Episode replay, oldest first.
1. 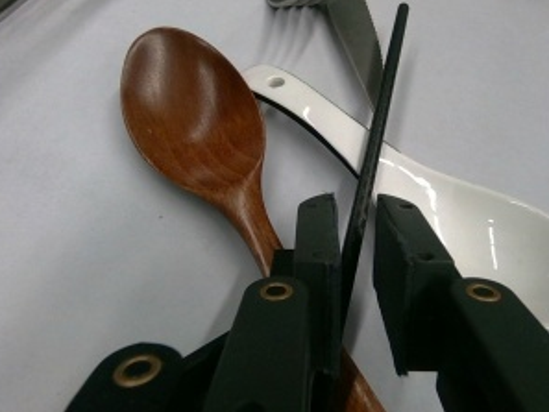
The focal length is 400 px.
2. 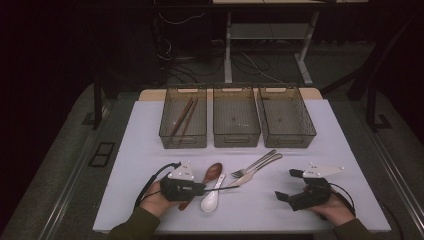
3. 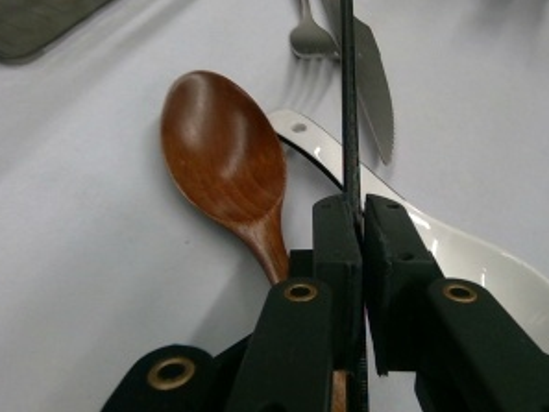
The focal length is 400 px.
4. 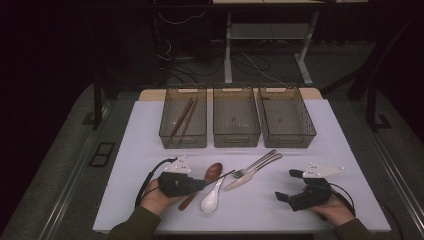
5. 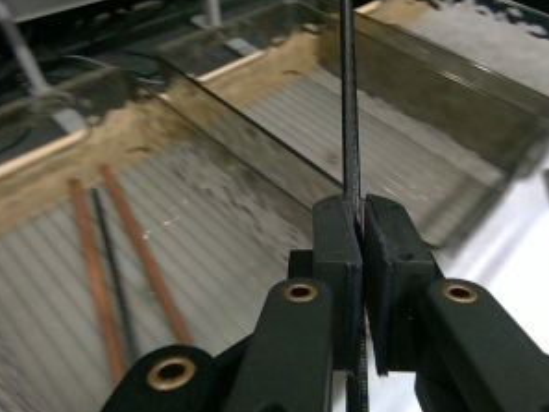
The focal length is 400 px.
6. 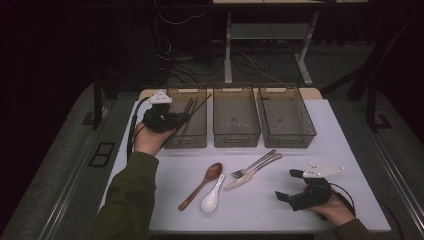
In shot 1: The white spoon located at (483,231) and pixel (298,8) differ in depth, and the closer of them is the white spoon located at (483,231).
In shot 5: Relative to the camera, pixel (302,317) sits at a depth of 6.5 centimetres.
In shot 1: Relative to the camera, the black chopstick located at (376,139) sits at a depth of 12.9 centimetres.
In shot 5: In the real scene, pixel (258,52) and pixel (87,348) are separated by 28.4 centimetres, point to point.
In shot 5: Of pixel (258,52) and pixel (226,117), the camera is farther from pixel (258,52).
